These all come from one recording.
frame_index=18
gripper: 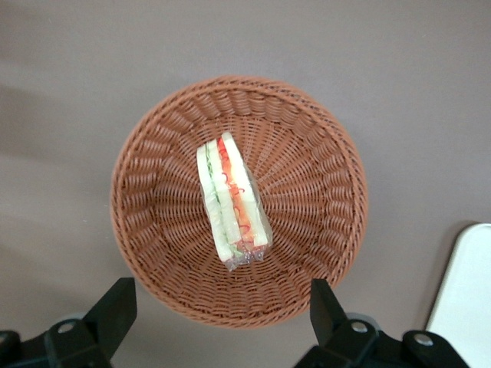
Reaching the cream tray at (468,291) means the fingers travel 31.5cm to the right, 12.8cm down and 22.1cm forward.
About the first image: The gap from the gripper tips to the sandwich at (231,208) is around 12.4cm.
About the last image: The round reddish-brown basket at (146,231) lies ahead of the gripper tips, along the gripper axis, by 20.8cm.
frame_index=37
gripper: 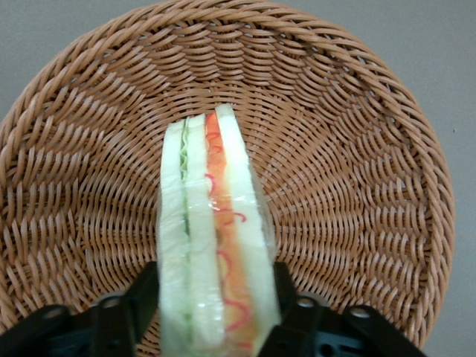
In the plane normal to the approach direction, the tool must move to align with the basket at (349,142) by 9.4cm to the right and 7.3cm up.
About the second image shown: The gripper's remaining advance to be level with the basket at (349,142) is 6.2cm.
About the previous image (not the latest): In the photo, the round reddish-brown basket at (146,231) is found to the left of the gripper.
